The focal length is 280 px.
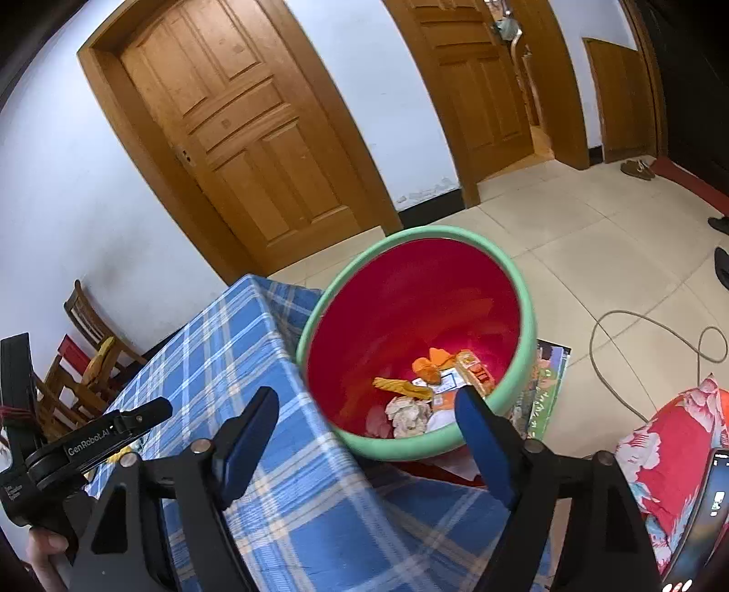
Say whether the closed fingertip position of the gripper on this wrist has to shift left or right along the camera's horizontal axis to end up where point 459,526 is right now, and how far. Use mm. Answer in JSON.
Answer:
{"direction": "right", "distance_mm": 66}

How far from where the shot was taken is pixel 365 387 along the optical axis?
1.328 ft

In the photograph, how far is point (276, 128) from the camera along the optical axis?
1109mm

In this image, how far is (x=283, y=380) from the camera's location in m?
0.239

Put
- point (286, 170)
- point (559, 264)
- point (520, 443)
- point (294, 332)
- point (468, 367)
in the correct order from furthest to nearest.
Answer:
point (286, 170)
point (559, 264)
point (294, 332)
point (468, 367)
point (520, 443)

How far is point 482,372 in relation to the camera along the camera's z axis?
0.406 m

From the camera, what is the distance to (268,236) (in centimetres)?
151.6

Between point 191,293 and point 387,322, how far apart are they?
147.0 centimetres

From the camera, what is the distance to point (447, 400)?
15.12 inches

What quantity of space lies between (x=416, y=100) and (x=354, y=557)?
4.470 ft

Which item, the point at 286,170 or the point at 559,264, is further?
the point at 286,170

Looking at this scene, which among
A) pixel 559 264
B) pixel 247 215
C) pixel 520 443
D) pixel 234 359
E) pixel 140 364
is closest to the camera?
pixel 520 443

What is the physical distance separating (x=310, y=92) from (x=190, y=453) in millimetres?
1466

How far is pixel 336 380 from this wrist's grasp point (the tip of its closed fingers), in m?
0.223

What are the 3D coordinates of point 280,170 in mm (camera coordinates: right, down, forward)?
(-441, -764, 1267)

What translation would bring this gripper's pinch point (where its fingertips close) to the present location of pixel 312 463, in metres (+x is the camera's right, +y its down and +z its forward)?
(-0.037, 0.065, 0.043)

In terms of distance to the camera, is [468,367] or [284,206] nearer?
[468,367]

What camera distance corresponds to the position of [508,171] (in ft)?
4.689

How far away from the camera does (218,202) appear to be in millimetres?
1325

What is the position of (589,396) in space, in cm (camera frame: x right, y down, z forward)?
(57.7, 20.5, 52.6)

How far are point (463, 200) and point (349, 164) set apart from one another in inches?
24.07

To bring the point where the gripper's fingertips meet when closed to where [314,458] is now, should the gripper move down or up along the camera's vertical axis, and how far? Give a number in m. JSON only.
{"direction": "down", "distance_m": 0.062}

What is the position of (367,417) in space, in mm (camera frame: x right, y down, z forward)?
(3, 144, 382)

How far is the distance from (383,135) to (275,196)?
669mm

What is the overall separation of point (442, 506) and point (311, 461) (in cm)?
10.7

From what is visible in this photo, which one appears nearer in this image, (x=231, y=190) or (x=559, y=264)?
(x=559, y=264)

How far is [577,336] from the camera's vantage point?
64.5cm
